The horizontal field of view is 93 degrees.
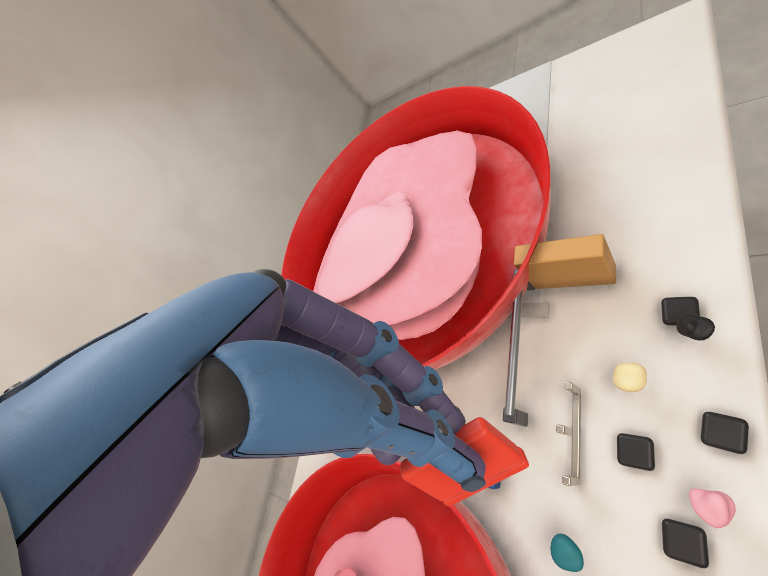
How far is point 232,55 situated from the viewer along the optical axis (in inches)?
80.73

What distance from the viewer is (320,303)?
144mm

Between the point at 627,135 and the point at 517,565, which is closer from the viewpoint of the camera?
the point at 517,565

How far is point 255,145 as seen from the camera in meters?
2.125

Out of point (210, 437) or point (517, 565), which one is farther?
point (517, 565)

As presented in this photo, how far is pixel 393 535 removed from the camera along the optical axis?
643mm

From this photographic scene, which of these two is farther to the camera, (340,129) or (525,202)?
(340,129)

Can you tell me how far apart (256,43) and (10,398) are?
2.671 m

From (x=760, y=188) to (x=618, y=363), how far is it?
111.2 cm

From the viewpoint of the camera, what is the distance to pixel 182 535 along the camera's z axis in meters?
1.694

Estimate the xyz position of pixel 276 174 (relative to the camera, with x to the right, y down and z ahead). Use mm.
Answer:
(-655, -692, 2224)

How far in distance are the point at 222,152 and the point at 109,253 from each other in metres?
0.776

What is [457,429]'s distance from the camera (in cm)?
16.7

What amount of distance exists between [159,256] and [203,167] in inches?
20.58

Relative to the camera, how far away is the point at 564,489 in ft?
1.905

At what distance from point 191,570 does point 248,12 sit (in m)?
2.983

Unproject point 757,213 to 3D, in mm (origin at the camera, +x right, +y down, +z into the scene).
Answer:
(1190, -237, 1163)

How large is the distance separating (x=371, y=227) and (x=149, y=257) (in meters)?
1.288

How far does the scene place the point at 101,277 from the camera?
4.999ft

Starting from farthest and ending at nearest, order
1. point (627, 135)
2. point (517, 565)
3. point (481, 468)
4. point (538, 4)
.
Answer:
point (538, 4)
point (627, 135)
point (517, 565)
point (481, 468)

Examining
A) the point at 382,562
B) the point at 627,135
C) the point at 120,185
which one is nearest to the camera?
the point at 382,562

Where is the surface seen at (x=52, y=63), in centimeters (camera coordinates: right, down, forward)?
(-131.6, -89.1, 144.8)

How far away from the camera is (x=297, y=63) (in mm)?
2407
